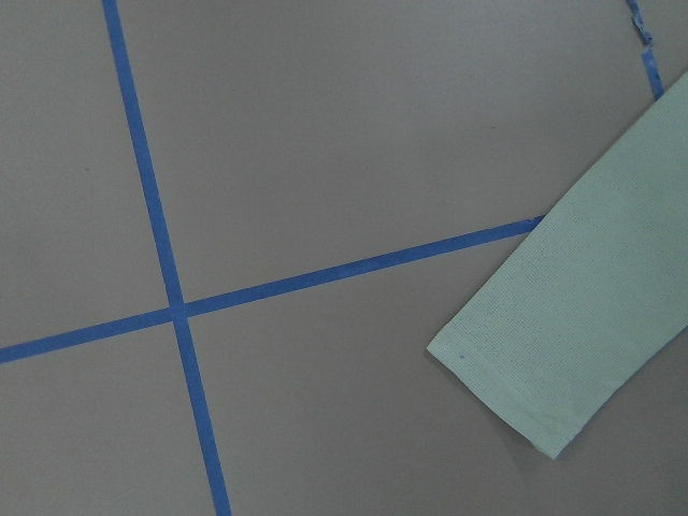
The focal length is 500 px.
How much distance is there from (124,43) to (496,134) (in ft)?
0.939

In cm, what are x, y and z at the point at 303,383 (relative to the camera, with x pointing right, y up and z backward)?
(-2.9, -8.7, -35.5)

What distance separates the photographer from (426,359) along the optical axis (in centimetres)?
36.4

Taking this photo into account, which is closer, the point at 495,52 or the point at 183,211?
the point at 183,211

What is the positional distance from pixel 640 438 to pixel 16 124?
1.672ft

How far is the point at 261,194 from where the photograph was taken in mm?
365

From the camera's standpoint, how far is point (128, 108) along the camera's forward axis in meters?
0.363

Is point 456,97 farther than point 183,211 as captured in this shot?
Yes

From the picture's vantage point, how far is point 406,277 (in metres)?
0.369

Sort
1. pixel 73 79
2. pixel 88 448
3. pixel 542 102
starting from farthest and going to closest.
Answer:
pixel 542 102 → pixel 73 79 → pixel 88 448

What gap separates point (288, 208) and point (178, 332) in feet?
0.385

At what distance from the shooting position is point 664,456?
373 mm

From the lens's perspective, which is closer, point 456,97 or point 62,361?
point 62,361

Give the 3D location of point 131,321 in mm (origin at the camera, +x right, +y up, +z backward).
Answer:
(-148, -43, -348)

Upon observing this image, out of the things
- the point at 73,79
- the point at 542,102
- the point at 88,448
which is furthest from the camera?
the point at 542,102

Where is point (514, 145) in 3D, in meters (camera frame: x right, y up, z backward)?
(0.131, 0.089, -0.386)

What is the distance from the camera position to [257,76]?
0.373 meters

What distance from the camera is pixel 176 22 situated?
0.372m

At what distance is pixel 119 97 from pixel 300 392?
250 millimetres

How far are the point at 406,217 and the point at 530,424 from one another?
0.569 ft

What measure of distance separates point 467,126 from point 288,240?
0.162 m

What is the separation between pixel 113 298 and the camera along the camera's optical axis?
34.9 cm

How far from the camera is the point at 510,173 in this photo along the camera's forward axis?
0.383 meters
